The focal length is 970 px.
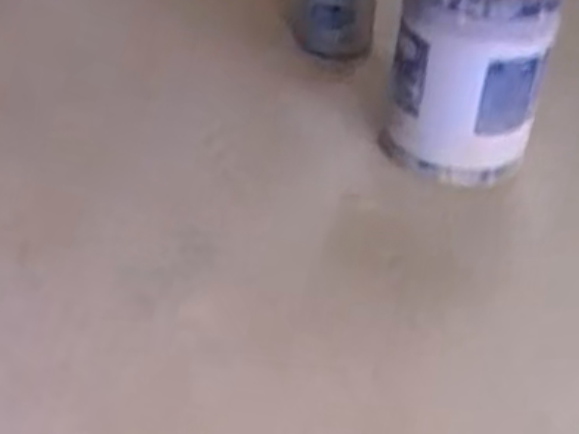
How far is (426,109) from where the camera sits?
1.746m

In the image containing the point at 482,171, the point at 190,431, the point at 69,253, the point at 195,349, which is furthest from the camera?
the point at 482,171

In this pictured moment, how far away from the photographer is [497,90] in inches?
67.42

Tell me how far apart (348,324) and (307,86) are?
1.976 feet

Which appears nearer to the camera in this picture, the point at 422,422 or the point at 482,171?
the point at 422,422

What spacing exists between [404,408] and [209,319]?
12.45 inches

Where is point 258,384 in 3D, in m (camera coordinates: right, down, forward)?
(-0.043, 0.235, 1.351)

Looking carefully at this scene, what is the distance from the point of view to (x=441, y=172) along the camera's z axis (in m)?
1.799

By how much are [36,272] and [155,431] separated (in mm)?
431

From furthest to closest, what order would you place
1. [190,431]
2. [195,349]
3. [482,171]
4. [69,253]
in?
[482,171] → [69,253] → [195,349] → [190,431]

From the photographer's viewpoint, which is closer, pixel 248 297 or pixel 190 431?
pixel 190 431

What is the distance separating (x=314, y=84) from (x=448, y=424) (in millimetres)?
818

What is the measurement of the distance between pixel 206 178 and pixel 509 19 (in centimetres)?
58.9

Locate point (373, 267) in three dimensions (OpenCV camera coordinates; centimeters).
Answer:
(14.2, 8.5, 164.2)

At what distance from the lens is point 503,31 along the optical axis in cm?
165.7

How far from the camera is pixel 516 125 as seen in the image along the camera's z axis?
5.721 ft

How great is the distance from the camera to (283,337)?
56.21 inches

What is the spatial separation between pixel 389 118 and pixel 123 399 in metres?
0.750

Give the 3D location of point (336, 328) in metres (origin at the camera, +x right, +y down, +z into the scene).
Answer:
(0.071, 0.169, 1.457)

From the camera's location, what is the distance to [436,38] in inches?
66.27

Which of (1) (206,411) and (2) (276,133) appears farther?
(2) (276,133)

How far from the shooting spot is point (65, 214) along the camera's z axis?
1.686 metres

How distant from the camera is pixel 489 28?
166.3cm
